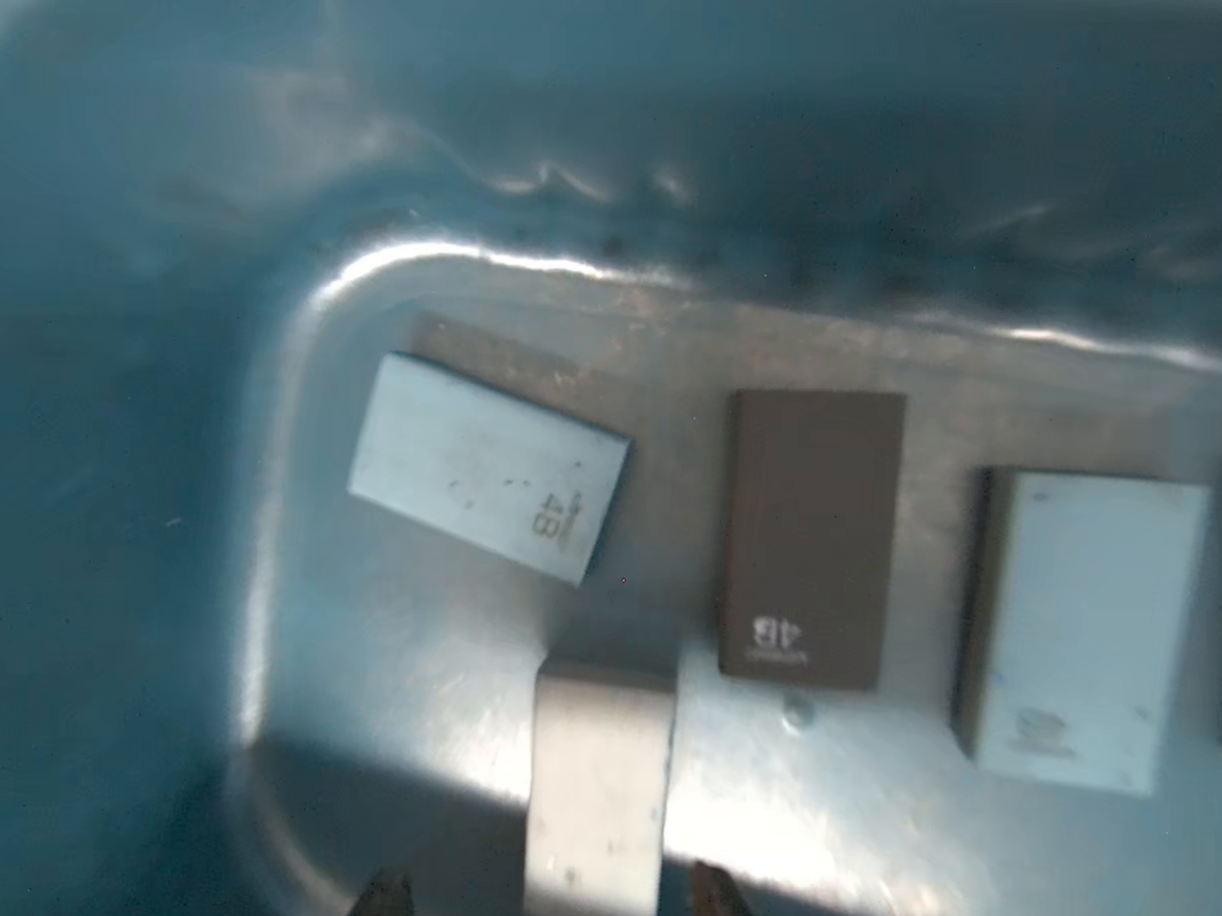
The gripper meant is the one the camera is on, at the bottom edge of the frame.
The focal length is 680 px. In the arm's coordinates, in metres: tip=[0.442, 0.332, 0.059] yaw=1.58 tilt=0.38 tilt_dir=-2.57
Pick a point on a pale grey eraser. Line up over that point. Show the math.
Pale grey eraser: at (596, 800)
Spot straight below the gripper: (587, 808)
Offset right in the image ≈ 0.001 m
Offset up in the image ≈ 0.002 m
Image right, in the arm's axes = (cos(yaw), sin(yaw)) = (cos(1.58), sin(1.58)) = (-0.009, 1.000)
Image up, in the arm's axes = (-sin(yaw), cos(yaw)) = (-1.000, -0.009)
Move = offset right × image right + offset up × image up = 0.001 × (-0.009, 1.000) + 0.002 × (-1.000, -0.009) = (-0.002, 0.001) m
Target = tip + move = (0.442, 0.332) + (-0.002, 0.001) = (0.440, 0.333) m
Distance to move = √((-0.002)² + 0.001²) = 0.002 m
Lined up to begin with (within 0.02 m)? 0.002 < 0.02, so yes
